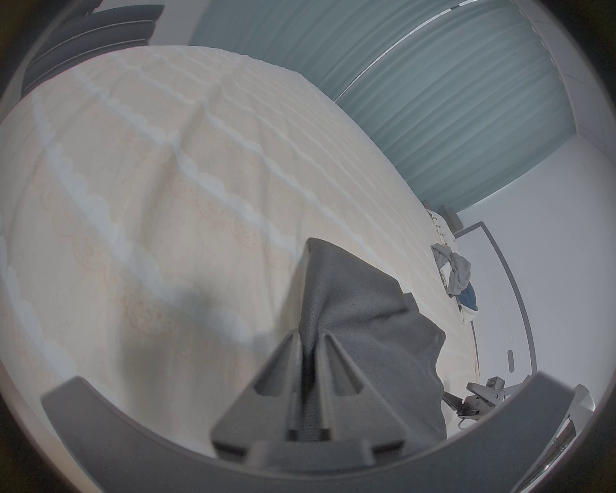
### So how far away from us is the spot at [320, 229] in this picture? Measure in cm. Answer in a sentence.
The camera is 16.9 centimeters from the spot at [320, 229].

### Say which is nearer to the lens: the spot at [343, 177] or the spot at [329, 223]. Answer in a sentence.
The closer one is the spot at [329, 223].

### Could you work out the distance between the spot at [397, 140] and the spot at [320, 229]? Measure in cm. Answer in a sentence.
I'd say 153.7 centimeters.

